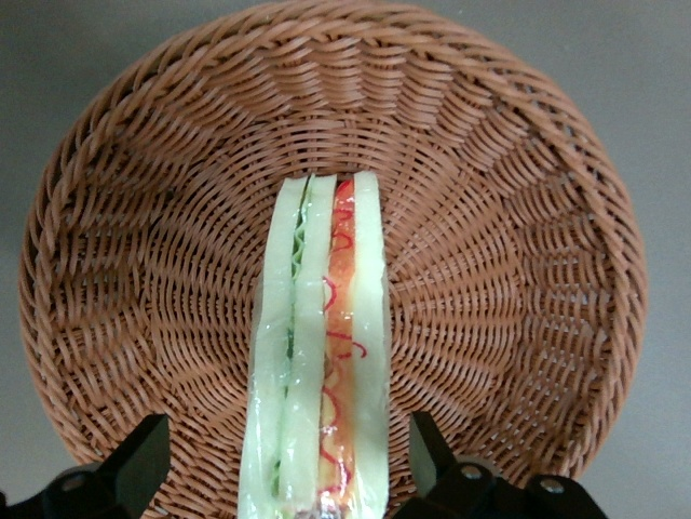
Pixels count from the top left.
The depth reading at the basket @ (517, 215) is 22.2 cm.
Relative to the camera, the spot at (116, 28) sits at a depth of 21.5 cm.
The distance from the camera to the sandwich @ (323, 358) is 15.2 cm.
